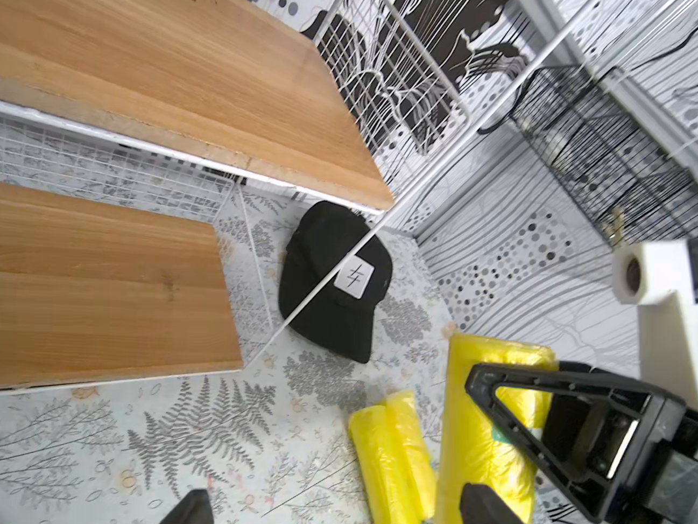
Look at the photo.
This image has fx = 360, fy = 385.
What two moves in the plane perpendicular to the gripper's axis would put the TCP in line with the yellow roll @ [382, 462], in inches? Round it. right 2in, down 10in
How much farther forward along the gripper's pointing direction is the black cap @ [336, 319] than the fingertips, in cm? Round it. ~38cm
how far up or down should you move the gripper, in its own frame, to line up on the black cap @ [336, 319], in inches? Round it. down 7in
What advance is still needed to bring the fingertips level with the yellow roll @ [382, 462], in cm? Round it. ~22cm
